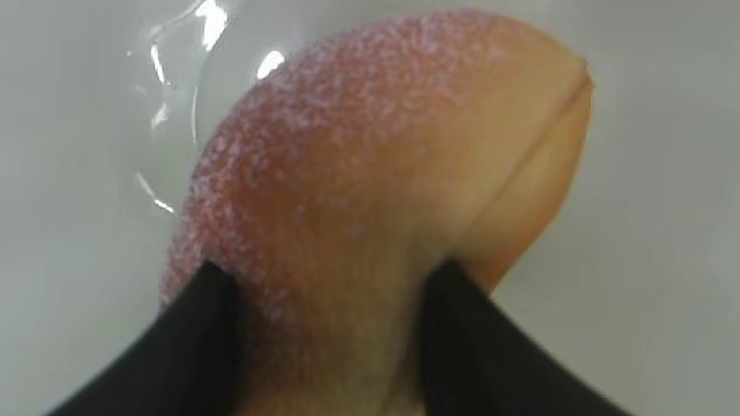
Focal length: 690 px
**Under 5 centimetres from my fingertips to the bread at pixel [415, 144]? Return JSON.**
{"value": true}

